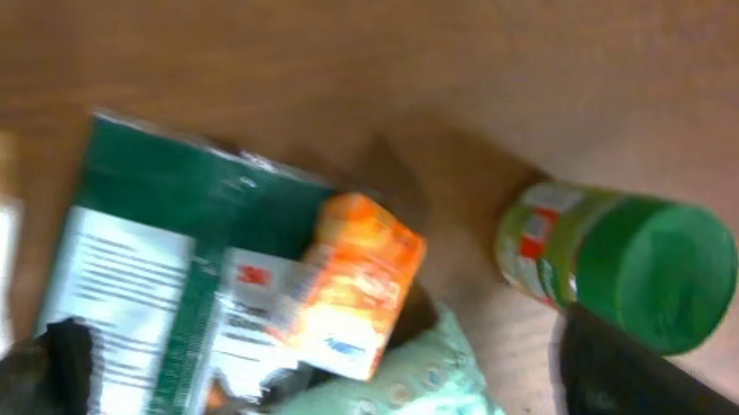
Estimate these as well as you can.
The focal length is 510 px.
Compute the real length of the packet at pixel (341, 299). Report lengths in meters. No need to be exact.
0.08 meters.
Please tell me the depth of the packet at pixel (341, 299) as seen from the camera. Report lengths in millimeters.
225 millimeters.
